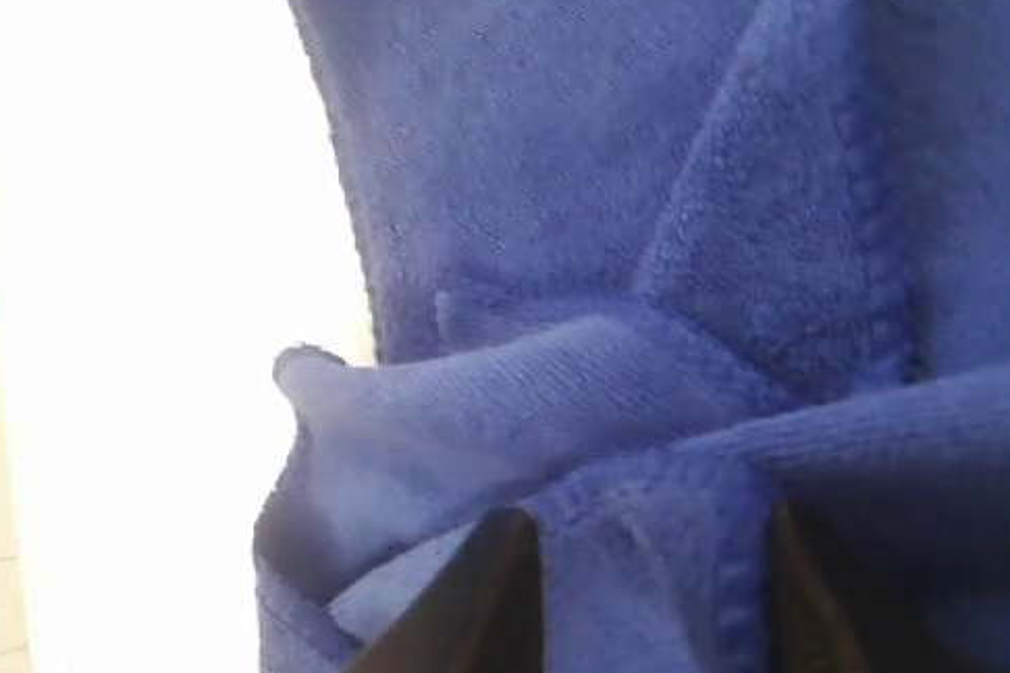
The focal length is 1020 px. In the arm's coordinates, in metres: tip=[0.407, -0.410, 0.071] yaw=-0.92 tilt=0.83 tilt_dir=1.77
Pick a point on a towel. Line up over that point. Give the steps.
Towel: at (971, 169)
Where the gripper would land: (653, 580)
Gap right in the picture: about 0.026 m
Gap up in the picture: about 0.048 m
Picture right, in the arm's axes = (cos(yaw), sin(yaw)) = (cos(-0.92), sin(-0.92)) = (0.606, -0.796)
Picture up, in the arm's axes = (-sin(yaw), cos(yaw)) = (0.796, 0.606)
Move = gap right * picture right + gap up * picture up = 0.026 * (0.606, -0.796) + 0.048 * (0.796, 0.606) = (0.054, 0.008) m
Goal = tip + move = (0.407, -0.410) + (0.054, 0.008) = (0.461, -0.402) m
Length of the move = sqrt(0.054^2 + 0.008^2) = 0.055 m
Lined up already (within 0.02 m)? 0.055 >= 0.02, so no
